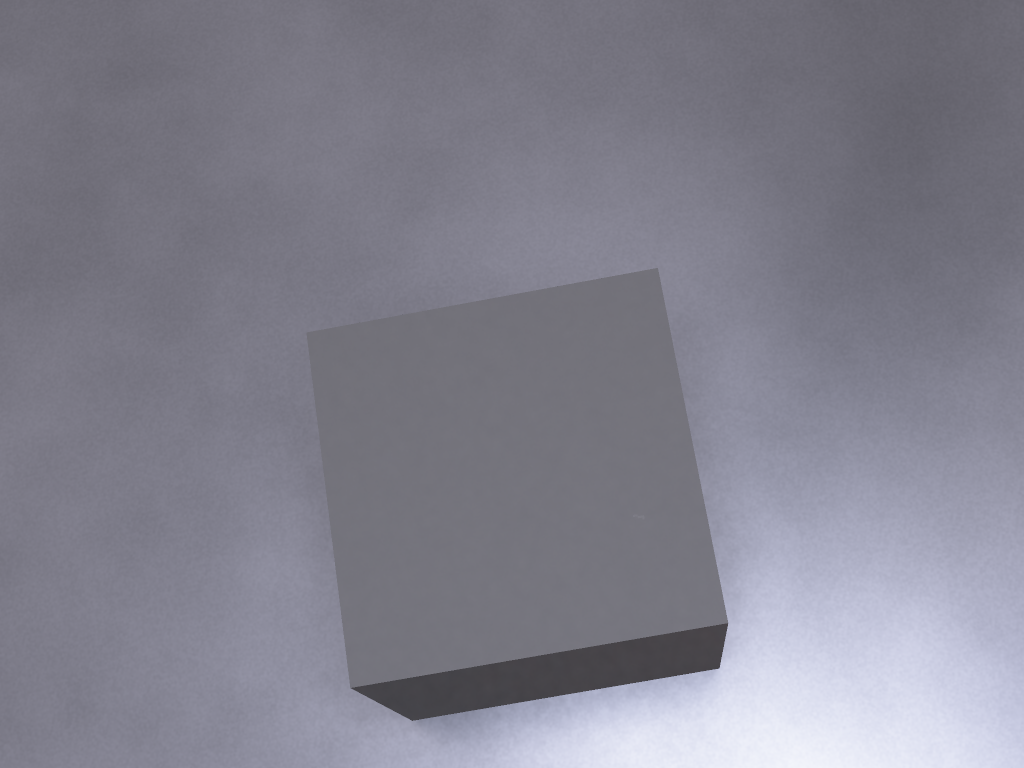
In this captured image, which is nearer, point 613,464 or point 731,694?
point 613,464

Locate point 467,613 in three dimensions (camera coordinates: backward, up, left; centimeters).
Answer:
(-25.4, -3.7, 0.7)

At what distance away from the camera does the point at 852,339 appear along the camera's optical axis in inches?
12.74

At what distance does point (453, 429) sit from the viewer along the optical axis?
0.26m

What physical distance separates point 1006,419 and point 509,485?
11.4 centimetres

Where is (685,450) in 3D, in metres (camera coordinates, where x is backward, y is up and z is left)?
(-0.258, -0.011, -0.028)

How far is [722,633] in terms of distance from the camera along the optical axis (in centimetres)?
26.0

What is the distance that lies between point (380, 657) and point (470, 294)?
10.4 cm

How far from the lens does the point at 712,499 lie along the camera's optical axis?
317mm

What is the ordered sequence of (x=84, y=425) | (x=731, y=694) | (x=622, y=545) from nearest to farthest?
1. (x=622, y=545)
2. (x=731, y=694)
3. (x=84, y=425)

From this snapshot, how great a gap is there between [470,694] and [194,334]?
10.5 centimetres

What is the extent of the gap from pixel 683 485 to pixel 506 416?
3.1cm

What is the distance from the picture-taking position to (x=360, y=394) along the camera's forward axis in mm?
266

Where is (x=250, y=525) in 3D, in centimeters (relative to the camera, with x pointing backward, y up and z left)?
(-32.5, -2.9, 5.4)

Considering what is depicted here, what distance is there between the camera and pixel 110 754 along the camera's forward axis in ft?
1.03

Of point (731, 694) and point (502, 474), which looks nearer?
point (502, 474)

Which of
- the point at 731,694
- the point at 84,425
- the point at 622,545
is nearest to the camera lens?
the point at 622,545

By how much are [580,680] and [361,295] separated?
0.10m

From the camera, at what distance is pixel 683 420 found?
0.26 metres

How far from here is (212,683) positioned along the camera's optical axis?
12.46 inches

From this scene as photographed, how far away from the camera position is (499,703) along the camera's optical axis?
30.5cm

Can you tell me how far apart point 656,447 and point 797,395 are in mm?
72

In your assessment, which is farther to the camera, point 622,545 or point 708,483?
point 708,483
